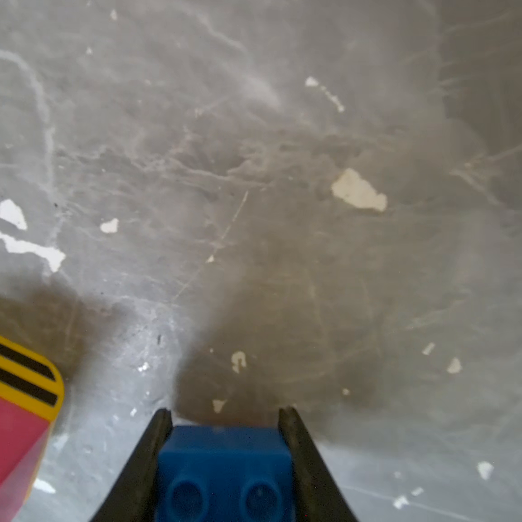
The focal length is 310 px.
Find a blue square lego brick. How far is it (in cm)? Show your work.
Location: (226, 479)
Endpoints: (157, 473), (292, 473)
Span in the image = 292 − 157 = 135 px
Real span ≈ 2.9 cm
Distance = focal length × real span / span in the image = 310 × 2.9 / 135 = 6.7 cm
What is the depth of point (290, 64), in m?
0.067
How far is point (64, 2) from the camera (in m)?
0.066
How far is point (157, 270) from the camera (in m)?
0.079
